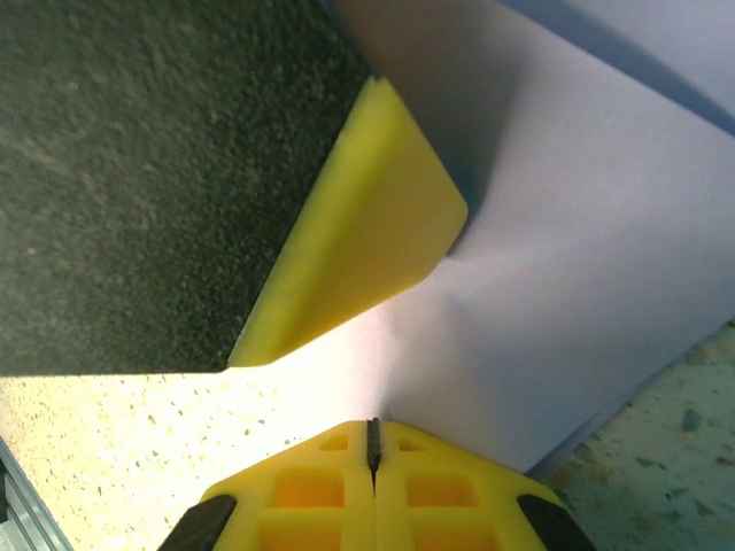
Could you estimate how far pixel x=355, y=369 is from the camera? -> ~9.7 cm
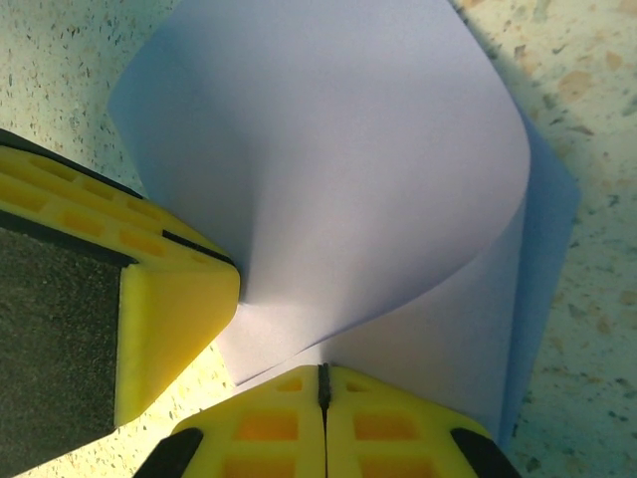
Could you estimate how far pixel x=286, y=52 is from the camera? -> ~9.4 cm
